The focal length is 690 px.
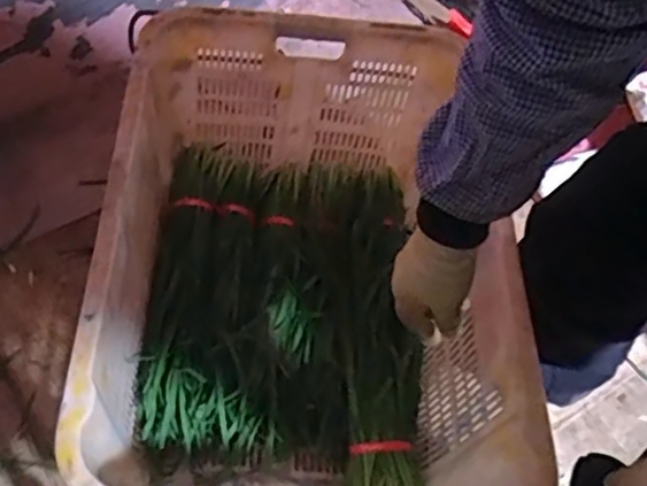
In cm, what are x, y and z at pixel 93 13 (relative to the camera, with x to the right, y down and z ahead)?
(-50.8, -50.9, 148.7)

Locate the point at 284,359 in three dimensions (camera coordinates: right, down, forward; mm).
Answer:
(-62, 179, 1074)

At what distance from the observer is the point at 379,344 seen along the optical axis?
1.019 meters

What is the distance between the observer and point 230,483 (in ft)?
3.338

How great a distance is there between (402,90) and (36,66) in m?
0.863

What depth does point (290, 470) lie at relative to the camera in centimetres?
105.4

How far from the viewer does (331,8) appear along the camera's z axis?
1811 millimetres

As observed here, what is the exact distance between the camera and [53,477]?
1.015m

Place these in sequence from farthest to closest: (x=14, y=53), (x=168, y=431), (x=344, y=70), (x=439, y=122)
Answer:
(x=14, y=53) → (x=344, y=70) → (x=168, y=431) → (x=439, y=122)

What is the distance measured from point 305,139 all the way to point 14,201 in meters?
0.619

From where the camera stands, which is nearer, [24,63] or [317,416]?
[317,416]

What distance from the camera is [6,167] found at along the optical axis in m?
1.474

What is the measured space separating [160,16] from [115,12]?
573 millimetres

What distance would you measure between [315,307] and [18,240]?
0.614 meters

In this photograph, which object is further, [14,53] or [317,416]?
[14,53]

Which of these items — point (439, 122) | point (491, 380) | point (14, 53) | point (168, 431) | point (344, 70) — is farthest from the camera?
point (14, 53)

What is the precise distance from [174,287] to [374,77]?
46.7cm

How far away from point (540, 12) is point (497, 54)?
51 mm

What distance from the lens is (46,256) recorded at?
1.257m

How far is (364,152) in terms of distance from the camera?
4.148ft

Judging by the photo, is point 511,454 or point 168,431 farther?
point 168,431

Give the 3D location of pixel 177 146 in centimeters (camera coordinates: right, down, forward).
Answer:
(-26.6, -17.6, 124.2)

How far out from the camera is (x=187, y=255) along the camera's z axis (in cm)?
114.2
